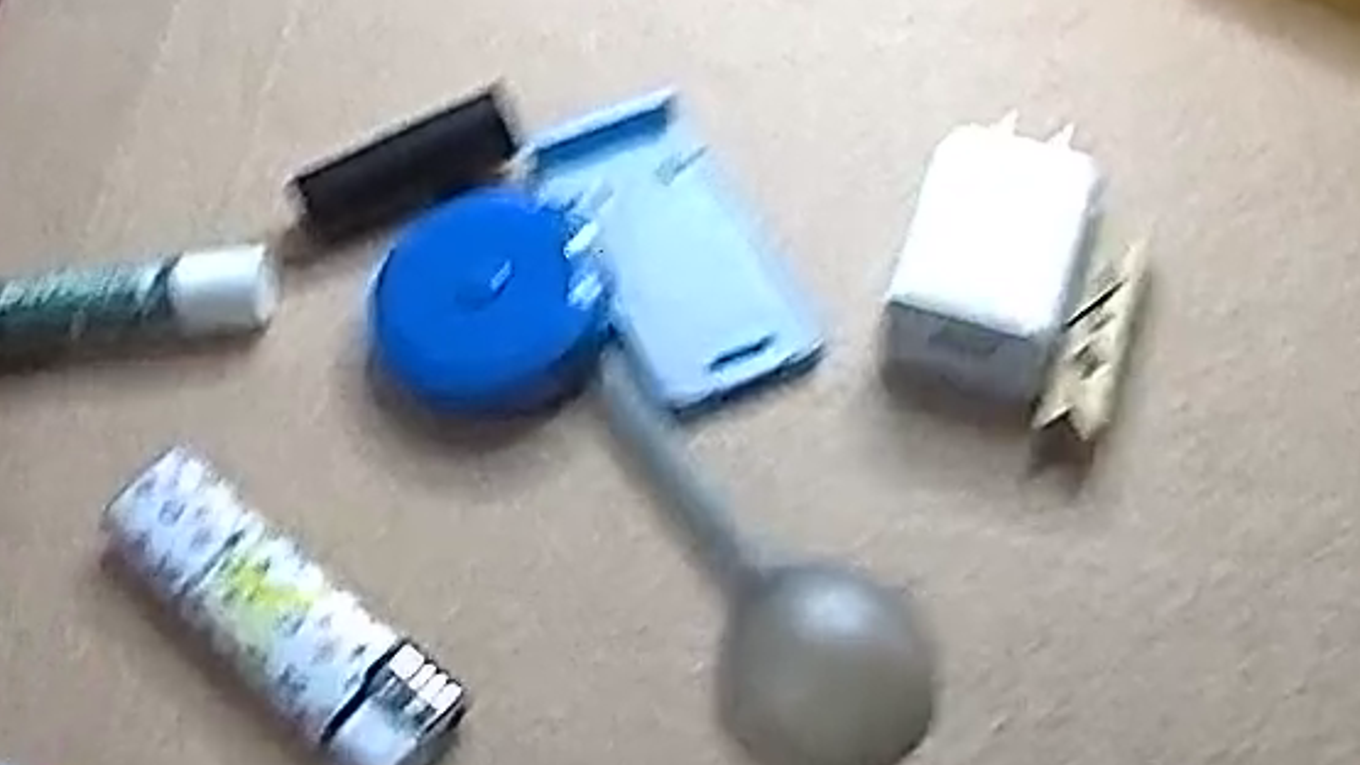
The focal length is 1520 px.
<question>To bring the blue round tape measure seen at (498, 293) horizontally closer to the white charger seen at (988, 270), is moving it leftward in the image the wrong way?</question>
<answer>yes</answer>
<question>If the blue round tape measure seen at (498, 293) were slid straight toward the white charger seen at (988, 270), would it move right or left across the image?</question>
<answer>right</answer>
